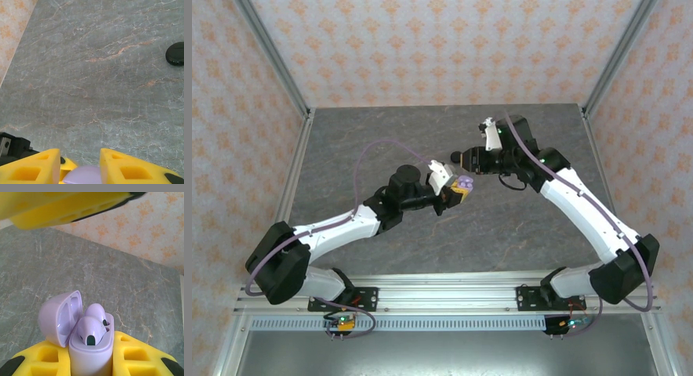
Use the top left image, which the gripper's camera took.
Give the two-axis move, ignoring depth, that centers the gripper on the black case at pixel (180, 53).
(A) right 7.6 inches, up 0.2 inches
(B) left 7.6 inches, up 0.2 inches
A
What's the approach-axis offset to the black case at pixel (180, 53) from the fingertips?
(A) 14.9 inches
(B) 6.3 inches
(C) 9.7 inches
C
